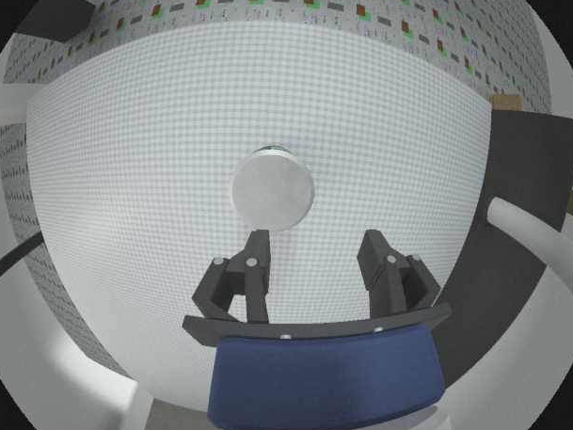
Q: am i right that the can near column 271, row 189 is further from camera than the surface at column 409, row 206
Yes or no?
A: no
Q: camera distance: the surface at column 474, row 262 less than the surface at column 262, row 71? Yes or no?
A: no
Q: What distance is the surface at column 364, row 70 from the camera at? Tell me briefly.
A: Estimated at 22.0 cm.
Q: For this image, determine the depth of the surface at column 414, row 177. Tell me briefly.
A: That's 28.1 cm.
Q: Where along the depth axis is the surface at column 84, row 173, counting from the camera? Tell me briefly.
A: I'd estimate 23.8 cm.
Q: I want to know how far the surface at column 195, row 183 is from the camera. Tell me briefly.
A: 26.6 cm or so.
